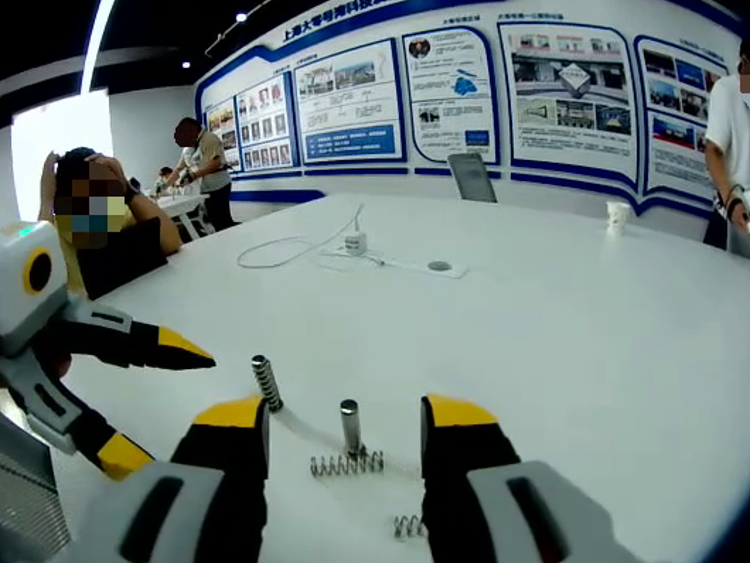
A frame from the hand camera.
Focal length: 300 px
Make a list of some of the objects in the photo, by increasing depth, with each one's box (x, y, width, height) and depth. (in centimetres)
- metal pin: [340, 399, 25, 58], 16.7 cm
- metal spring: [310, 451, 75, 26], 17.7 cm
- metal spring: [252, 355, 31, 58], 21.6 cm
- black laptop: [76, 218, 91, 82], 55.8 cm
- white power adapter: [344, 218, 24, 38], 56.0 cm
- gray office chair: [449, 153, 48, 49], 128.3 cm

